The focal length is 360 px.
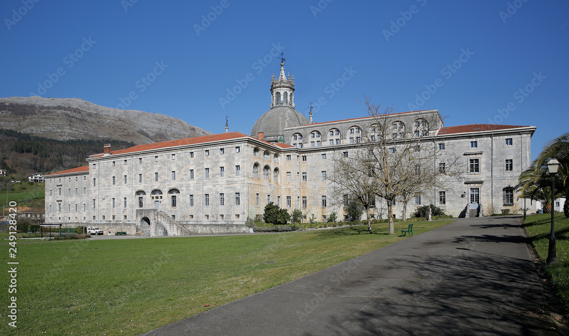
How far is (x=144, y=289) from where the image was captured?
12383 mm

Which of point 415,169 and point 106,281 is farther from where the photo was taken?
point 415,169

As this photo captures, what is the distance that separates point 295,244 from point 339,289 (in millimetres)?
17804

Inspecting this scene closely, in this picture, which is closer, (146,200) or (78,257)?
(78,257)

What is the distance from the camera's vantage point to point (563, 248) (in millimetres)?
13406

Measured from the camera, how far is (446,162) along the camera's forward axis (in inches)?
2034

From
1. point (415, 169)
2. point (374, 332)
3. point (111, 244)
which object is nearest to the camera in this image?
point (374, 332)

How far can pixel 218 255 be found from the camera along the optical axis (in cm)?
2217

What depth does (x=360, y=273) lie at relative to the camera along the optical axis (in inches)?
461

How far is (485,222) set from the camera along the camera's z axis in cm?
3262

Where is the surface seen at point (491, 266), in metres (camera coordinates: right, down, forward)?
(6.77, 3.23, 11.77)

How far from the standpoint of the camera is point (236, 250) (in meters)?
25.0

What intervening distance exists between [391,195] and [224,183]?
111 feet

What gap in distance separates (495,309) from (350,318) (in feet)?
10.3

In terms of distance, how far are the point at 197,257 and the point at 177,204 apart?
40.1 m

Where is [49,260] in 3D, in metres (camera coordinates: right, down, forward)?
(-14.03, 5.54, 21.55)

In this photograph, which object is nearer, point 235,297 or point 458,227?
point 235,297

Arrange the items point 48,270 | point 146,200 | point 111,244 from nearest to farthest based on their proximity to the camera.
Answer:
point 48,270 → point 111,244 → point 146,200

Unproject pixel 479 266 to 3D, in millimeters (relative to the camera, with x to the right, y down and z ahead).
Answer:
(6408, 3246, 11820)

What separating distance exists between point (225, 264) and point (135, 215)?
155 ft

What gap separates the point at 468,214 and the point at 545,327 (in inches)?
1863

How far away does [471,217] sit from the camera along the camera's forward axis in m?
46.8

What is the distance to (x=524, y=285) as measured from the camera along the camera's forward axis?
9.41m
